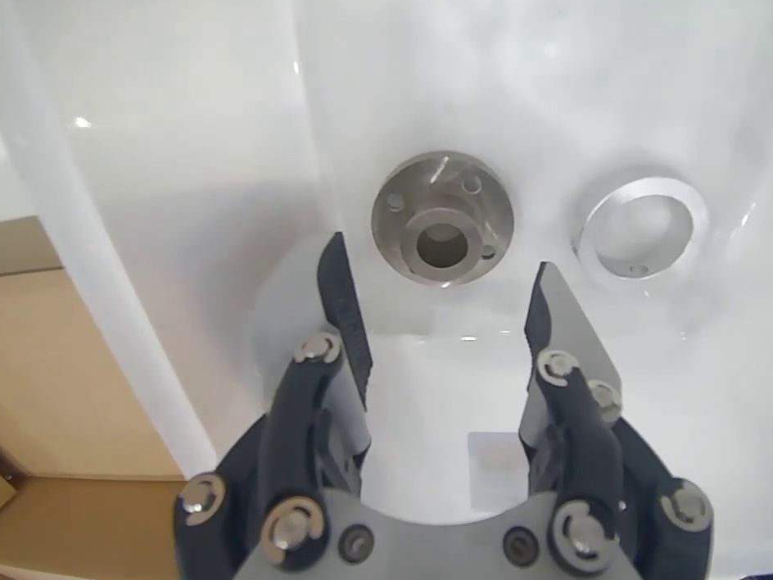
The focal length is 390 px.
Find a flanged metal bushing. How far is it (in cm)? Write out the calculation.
Pixel: (442, 215)
Opposite edges: (372, 218), (513, 218)
Apparent size = 513 - 372 = 141 px
True size ≈ 5.4 cm
Distance = focal length · true size / apparent size = 390 · 5.4 / 141 = 14.9 cm
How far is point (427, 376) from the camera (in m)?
0.216
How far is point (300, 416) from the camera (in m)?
0.080
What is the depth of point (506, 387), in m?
0.219
